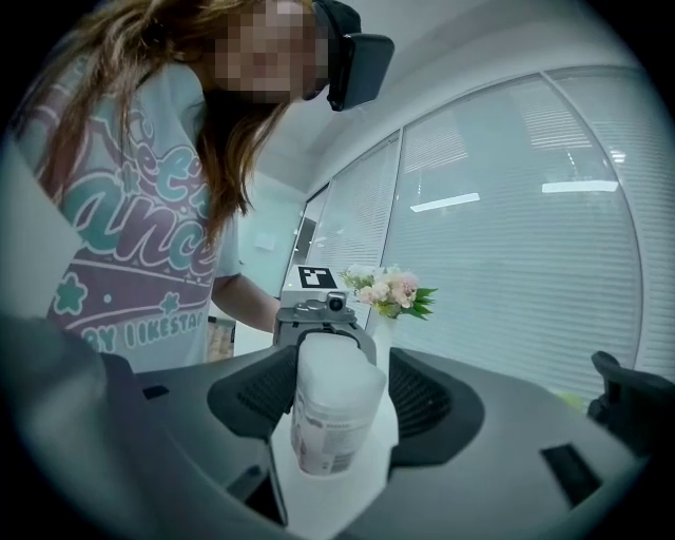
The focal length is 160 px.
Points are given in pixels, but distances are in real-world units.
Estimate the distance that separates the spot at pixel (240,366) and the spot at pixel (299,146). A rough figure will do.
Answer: ~126 in.
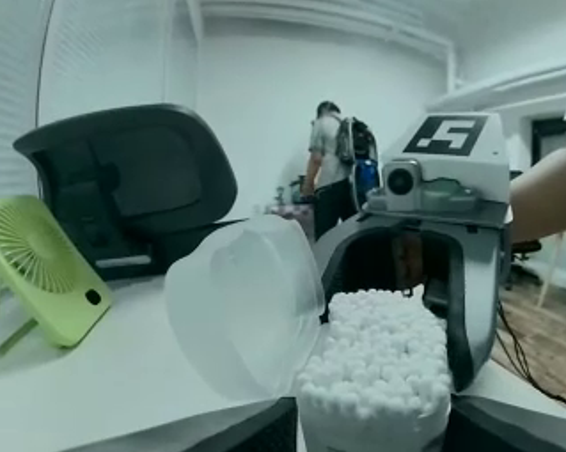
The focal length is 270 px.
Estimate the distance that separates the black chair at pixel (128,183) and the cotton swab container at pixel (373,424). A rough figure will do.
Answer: ~16 in.
